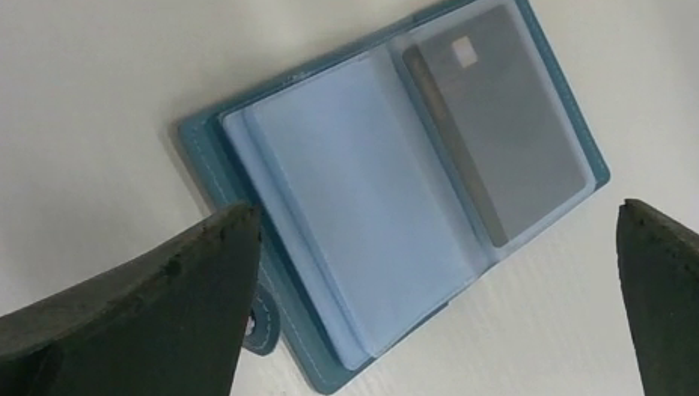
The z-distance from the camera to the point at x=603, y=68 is 0.294m.
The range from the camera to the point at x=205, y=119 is 0.213m.
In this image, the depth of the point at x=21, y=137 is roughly 0.197m.
